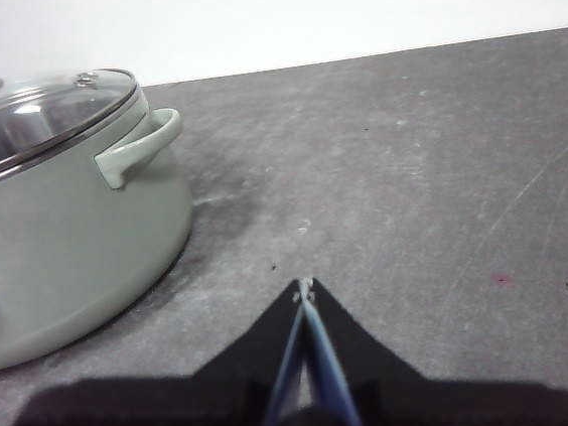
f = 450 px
> Which sits in front relative to the camera, the surface at (x=234, y=368) or the surface at (x=47, y=68)? Format: JSON
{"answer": "surface at (x=234, y=368)"}
> Looking at this photo, what's the depth of the surface at (x=211, y=41) in metres? Format: JSON
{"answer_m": 0.823}
> Find how much deeper the surface at (x=465, y=50) is than the surface at (x=386, y=247) in this image. Measure in metres. Format: JSON
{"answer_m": 0.317}
